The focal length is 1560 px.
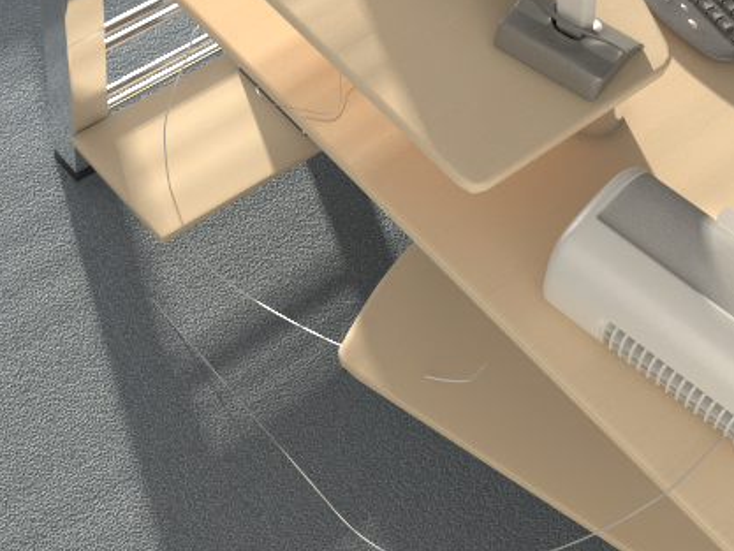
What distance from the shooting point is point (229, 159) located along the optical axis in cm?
265

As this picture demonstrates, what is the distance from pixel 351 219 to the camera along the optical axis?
2773mm

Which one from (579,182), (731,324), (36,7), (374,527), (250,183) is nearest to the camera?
(731,324)

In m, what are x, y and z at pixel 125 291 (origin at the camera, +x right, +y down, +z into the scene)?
(-0.41, 0.03, 2.64)

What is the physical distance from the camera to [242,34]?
2014 mm

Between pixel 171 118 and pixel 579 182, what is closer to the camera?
pixel 579 182

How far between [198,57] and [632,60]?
1.14 metres

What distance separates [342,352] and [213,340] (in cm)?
38

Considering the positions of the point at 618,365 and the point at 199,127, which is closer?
the point at 618,365

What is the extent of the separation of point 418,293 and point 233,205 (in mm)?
532

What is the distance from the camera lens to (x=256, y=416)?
2535 mm

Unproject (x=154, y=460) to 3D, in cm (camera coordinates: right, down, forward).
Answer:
(-33, 29, 247)

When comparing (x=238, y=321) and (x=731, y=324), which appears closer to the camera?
(x=731, y=324)

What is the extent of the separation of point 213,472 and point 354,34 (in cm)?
91

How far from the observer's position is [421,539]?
2.44 meters

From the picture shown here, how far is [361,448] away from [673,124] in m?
0.81

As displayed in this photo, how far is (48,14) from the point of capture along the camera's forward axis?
2452 mm

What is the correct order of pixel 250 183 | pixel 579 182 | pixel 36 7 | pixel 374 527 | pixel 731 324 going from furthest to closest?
1. pixel 36 7
2. pixel 250 183
3. pixel 374 527
4. pixel 579 182
5. pixel 731 324

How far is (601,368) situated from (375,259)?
987 millimetres

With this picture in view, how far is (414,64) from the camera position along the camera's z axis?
5.91ft

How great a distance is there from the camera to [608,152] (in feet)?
6.44

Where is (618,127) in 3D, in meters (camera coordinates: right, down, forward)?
(0.32, -0.19, 1.99)

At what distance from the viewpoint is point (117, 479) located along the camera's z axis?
245 centimetres
